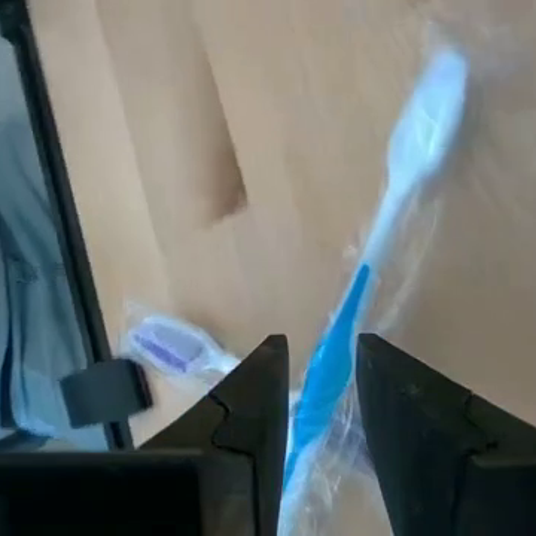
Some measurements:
Which direction, up or down in its own view, must the hand go to point right at the blue toothbrush at 390,210?
Up, as the camera sees it.
How far sideways must you move the gripper to be aligned with the blue toothbrush at 390,210? (in cm)
Roughly 2.3 centimeters right for the blue toothbrush at 390,210.
Estimate the distance between the camera and the blue toothbrush at 390,210. (in cm)
13.7 centimeters from the camera.
